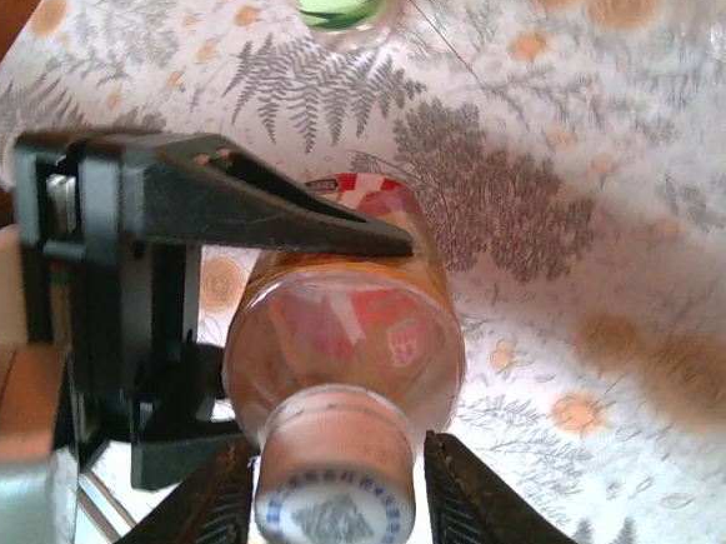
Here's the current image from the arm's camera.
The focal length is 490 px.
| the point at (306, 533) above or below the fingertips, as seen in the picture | below |
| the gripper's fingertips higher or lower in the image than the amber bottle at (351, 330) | lower |
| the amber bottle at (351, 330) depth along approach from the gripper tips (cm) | 2.8 |
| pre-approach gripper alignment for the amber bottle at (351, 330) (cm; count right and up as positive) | (0.3, 1.3) |
